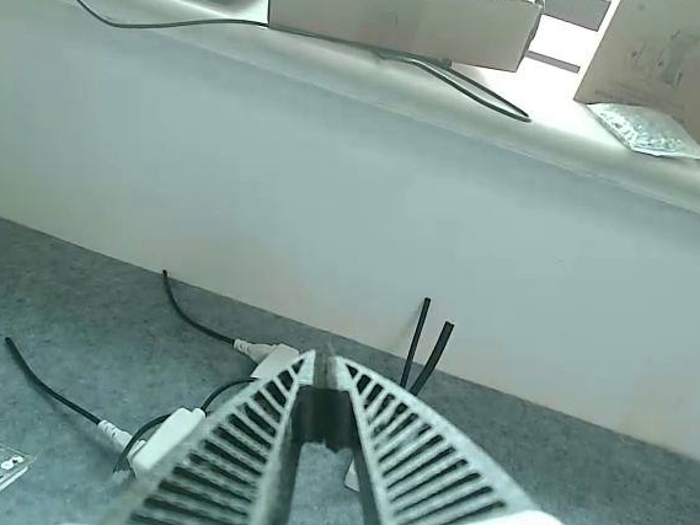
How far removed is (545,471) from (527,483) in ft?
0.081

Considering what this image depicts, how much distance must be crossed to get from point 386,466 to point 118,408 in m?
0.389

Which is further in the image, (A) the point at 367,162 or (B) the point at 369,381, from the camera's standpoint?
(A) the point at 367,162

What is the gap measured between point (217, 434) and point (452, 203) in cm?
35.9

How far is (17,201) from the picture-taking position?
1.834 feet

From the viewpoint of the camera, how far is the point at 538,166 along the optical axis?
401 millimetres

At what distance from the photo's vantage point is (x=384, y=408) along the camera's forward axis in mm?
111

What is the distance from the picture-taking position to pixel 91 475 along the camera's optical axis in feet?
1.260

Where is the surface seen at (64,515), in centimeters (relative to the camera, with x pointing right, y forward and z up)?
(-17.9, 35.9, -15.9)

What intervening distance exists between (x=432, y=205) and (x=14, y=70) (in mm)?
369

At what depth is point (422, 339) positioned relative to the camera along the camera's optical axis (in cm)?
52.2

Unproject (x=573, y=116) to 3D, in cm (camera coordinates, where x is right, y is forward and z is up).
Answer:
(15.9, 38.7, 10.4)

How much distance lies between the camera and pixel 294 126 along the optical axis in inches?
17.18

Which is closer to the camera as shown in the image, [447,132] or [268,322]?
[447,132]

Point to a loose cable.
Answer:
(463,81)

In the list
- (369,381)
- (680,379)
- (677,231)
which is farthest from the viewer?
(680,379)

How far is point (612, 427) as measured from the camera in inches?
20.40

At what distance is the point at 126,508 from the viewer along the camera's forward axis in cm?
8.7
